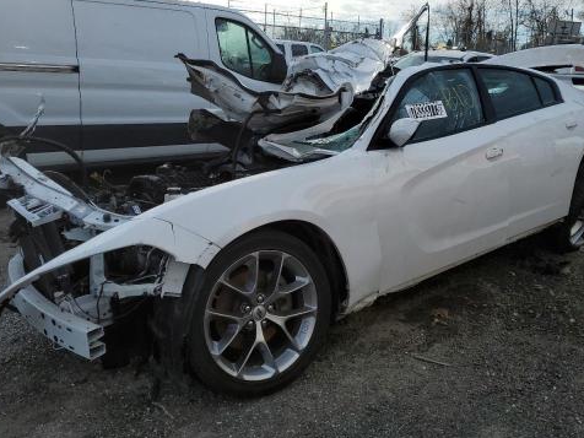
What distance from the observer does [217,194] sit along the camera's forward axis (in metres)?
2.72

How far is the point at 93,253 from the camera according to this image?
8.06ft

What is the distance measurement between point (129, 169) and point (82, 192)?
418 centimetres

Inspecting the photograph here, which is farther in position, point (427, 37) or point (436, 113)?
point (427, 37)

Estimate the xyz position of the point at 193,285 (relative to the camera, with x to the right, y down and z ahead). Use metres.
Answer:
(-0.43, 0.29, 2.61)

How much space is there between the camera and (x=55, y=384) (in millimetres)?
3041

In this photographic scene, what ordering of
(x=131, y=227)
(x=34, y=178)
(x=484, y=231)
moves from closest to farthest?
(x=131, y=227) < (x=34, y=178) < (x=484, y=231)

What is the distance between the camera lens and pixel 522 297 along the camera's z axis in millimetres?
4051

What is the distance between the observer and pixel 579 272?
4.46 m

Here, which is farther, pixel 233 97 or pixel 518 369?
pixel 233 97

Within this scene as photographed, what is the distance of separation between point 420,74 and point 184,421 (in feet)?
7.71

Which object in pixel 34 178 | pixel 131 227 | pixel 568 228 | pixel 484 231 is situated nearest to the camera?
pixel 131 227

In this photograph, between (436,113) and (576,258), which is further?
(576,258)

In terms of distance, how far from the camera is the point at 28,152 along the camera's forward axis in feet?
18.4

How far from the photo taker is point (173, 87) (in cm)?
688

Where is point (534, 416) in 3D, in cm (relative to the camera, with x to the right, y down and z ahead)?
(113, 92, 275)

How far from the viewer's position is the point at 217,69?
3.83 metres

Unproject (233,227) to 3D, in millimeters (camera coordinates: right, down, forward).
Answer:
(-257, 37, 2659)

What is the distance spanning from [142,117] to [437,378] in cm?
482

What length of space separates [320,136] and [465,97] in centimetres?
98

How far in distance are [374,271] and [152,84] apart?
4439 millimetres

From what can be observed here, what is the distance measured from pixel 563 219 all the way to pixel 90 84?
4793mm

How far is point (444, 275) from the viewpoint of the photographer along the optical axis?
437 cm
